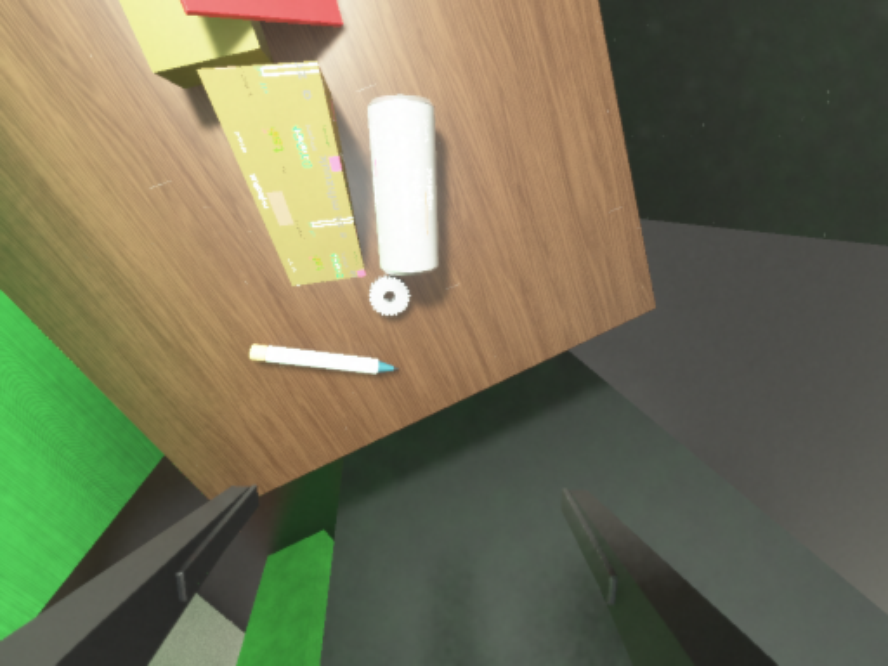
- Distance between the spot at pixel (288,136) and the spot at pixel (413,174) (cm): 9.1
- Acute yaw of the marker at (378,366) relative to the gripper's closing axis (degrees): 12
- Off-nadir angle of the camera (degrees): 23
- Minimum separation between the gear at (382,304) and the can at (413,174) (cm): 0.8
